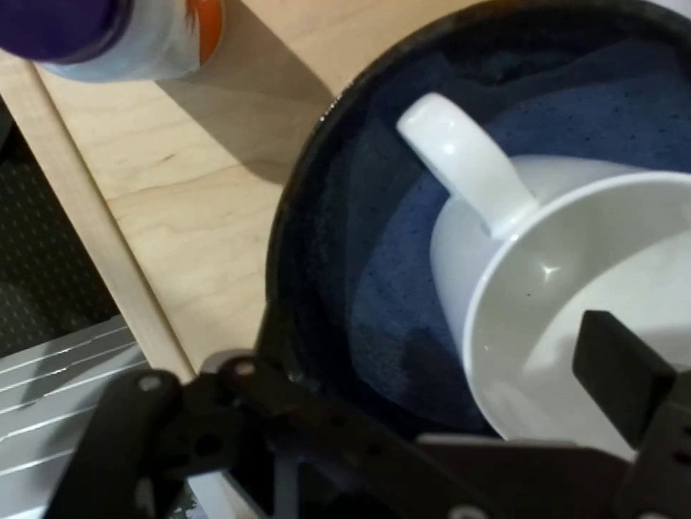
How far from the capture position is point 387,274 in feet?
0.816

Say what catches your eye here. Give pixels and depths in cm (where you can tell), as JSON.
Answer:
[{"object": "mug", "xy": [668, 260]}, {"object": "bowl", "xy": [387, 303], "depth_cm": 25.4}]

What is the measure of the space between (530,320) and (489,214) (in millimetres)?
86

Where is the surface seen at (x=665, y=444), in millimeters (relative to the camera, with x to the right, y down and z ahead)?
(52, 30, 87)

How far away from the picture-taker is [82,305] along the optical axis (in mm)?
1056

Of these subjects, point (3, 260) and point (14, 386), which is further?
point (3, 260)

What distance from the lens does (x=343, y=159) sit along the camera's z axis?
8.22 inches

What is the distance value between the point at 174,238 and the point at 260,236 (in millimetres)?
42

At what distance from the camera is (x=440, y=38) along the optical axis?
0.171 meters

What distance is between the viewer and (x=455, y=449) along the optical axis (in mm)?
93

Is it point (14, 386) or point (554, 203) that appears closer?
point (554, 203)

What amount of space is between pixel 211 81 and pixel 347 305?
4.64 inches

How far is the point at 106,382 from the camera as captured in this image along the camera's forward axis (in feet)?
2.039

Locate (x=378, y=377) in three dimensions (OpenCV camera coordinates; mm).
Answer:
(16, 57, 255)

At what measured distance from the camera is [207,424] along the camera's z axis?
0.364 feet

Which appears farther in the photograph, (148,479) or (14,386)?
(14,386)

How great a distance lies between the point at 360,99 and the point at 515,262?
0.332ft

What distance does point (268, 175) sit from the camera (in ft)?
0.815
